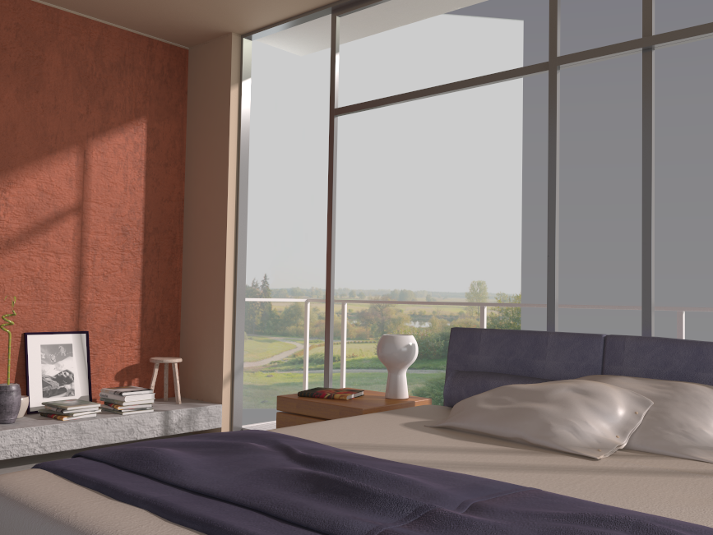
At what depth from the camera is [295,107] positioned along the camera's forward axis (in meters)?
22.8

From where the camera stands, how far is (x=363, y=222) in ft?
75.4

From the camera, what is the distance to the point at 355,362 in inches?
896

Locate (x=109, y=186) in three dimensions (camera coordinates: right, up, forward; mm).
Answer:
(-1868, 611, 5558)

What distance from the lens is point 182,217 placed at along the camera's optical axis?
6.03 m

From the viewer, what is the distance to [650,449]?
101 inches

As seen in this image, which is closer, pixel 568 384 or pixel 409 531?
pixel 409 531

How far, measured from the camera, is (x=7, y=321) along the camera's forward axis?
4642 mm

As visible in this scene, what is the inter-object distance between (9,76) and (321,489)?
433 centimetres

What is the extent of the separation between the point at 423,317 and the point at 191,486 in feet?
70.0

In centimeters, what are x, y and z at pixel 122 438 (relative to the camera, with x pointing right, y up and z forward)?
(-159, -116, 497)

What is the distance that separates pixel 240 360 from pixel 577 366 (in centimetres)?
307

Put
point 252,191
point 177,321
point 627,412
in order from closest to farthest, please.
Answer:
point 627,412 → point 177,321 → point 252,191

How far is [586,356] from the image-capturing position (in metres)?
3.28

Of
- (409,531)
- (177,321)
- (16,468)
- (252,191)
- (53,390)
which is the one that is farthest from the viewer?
(252,191)

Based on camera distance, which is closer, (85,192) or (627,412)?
(627,412)

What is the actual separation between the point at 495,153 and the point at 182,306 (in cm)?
1908

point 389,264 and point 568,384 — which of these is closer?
point 568,384

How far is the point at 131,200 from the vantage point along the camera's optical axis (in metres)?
5.69

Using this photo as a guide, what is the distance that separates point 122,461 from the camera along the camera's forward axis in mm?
2216

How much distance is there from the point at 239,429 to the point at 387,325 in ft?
57.1

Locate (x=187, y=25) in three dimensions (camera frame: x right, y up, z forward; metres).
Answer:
(-1.29, 1.85, 5.60)

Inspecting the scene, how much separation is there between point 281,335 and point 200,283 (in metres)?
16.8
